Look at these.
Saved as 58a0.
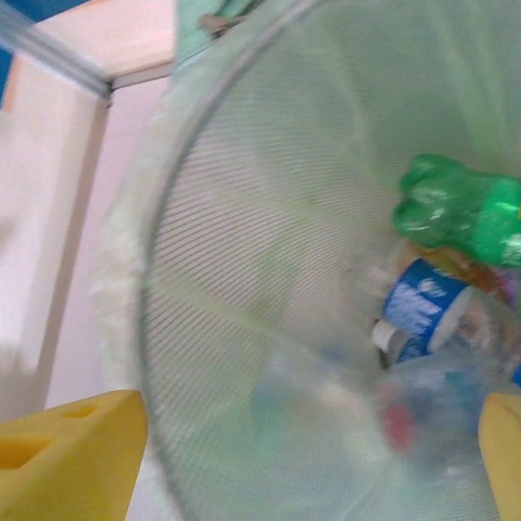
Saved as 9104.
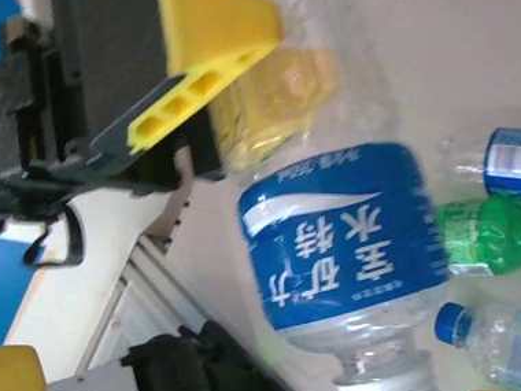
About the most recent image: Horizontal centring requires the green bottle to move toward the left.
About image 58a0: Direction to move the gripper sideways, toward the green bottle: right.
